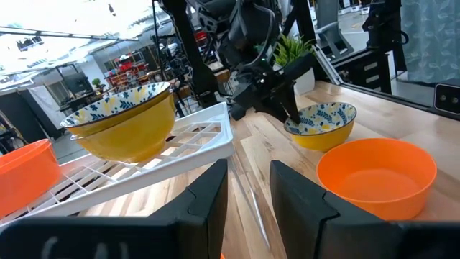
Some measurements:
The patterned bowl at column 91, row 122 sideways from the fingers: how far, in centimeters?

Maybe 14.6 centimeters left.

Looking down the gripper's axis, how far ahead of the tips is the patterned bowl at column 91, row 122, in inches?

The patterned bowl at column 91, row 122 is 4.5 inches ahead.

